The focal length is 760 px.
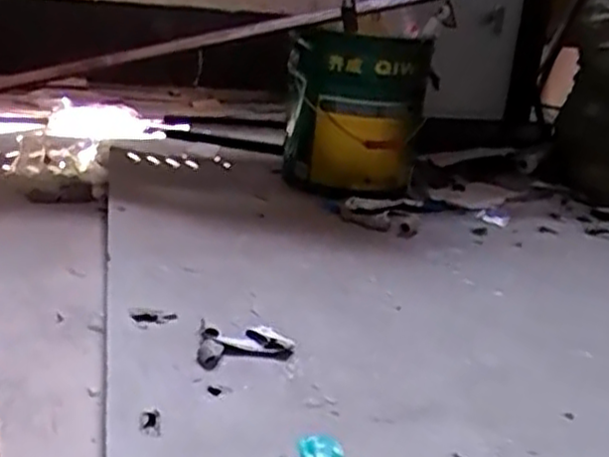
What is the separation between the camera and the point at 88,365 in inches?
33.26

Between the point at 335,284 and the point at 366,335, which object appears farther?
the point at 335,284

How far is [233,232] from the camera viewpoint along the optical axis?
130.1 centimetres

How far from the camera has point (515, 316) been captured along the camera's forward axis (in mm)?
1068

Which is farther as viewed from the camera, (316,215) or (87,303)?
(316,215)

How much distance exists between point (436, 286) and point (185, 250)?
1.309 ft

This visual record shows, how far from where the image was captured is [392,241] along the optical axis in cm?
136.9

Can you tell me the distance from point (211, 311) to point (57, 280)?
24.4cm

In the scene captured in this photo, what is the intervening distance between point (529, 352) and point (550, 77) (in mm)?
1373

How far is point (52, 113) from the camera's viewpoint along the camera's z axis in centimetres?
200.0

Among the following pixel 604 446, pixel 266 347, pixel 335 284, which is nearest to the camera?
pixel 604 446

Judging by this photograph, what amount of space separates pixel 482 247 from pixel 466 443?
2.188 feet

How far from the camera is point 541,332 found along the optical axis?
3.297 ft

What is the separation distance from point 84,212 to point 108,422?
653 mm

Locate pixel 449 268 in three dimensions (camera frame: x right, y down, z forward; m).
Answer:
(0.240, 0.066, 1.254)

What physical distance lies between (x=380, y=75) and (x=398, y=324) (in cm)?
56.8

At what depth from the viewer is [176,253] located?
1.168 meters

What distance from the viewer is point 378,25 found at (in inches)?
66.76

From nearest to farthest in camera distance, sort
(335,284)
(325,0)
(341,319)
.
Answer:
(341,319), (335,284), (325,0)

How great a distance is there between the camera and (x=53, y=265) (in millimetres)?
1091

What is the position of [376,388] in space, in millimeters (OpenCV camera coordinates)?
(81, 181, 857)

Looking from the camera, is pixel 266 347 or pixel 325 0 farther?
pixel 325 0

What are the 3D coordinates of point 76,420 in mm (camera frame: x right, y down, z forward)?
(-221, 186, 741)
